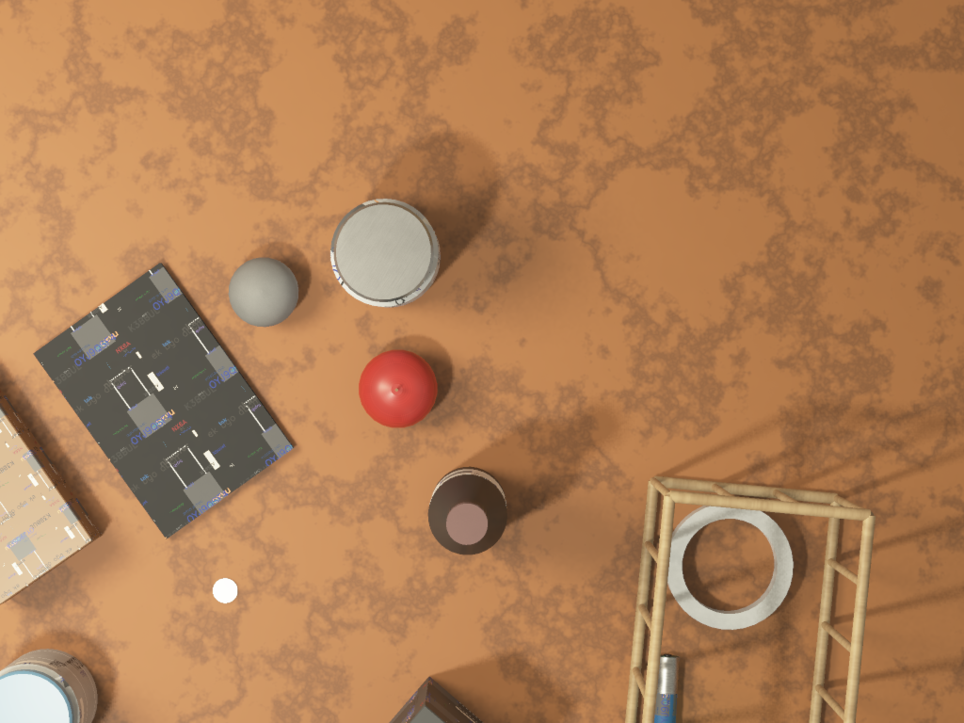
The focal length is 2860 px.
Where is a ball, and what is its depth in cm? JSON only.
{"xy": [263, 292], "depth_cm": 224.2}
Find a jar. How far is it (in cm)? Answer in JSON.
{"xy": [385, 253], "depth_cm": 216.4}
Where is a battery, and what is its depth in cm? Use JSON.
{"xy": [666, 689], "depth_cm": 228.4}
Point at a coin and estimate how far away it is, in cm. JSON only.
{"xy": [225, 590], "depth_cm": 229.9}
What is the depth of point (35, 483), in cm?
224.1
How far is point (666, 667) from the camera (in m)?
2.284
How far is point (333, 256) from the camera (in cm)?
218.1
